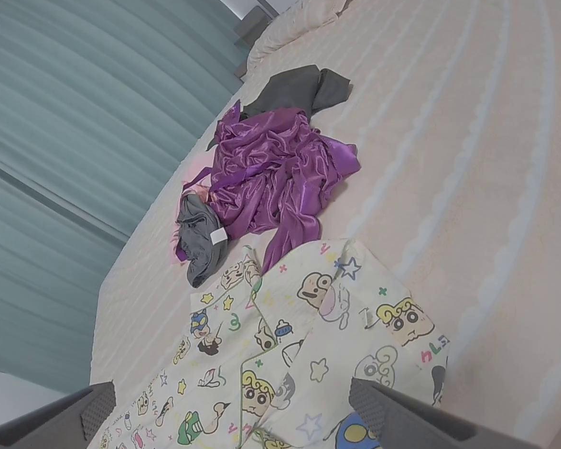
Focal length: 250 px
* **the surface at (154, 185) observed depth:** 1.495 meters
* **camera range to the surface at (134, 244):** 1.011 meters
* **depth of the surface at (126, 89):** 1.259 meters
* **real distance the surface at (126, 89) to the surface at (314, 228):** 1.596 meters
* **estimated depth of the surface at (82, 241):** 1.299 meters
